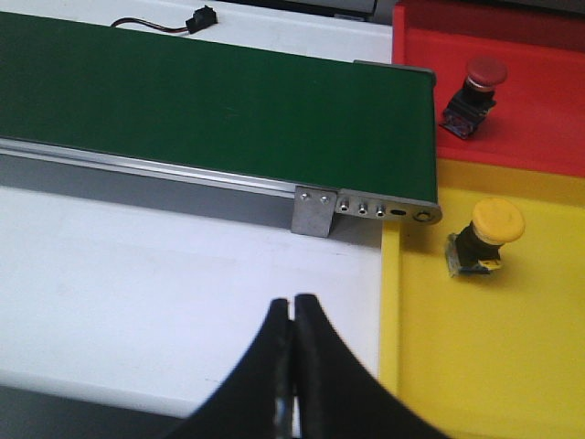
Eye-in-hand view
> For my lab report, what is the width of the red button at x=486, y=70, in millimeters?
35 millimeters
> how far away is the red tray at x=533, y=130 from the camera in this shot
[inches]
19.0 inches
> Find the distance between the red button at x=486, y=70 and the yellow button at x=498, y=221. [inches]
6.5 inches
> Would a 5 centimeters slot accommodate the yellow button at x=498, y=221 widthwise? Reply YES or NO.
YES
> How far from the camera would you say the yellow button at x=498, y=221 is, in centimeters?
32.9 centimeters
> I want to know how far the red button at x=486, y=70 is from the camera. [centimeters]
41.8 centimeters
